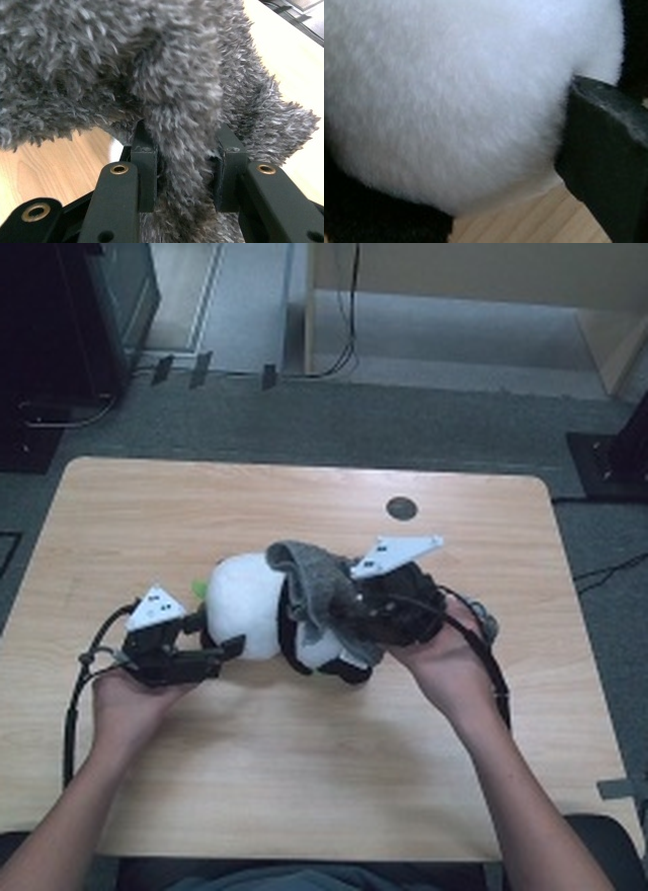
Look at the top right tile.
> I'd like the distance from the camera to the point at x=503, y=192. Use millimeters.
Somewhere near 100 mm.
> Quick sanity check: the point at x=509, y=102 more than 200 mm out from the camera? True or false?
False
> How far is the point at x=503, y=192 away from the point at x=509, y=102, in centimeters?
Around 2.1 cm, point to point.
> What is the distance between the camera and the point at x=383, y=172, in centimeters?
Around 9.2 cm.
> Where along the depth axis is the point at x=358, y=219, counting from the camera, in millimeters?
Depth: 90 mm.
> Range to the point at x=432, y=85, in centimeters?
Roughly 9.5 cm from the viewpoint.
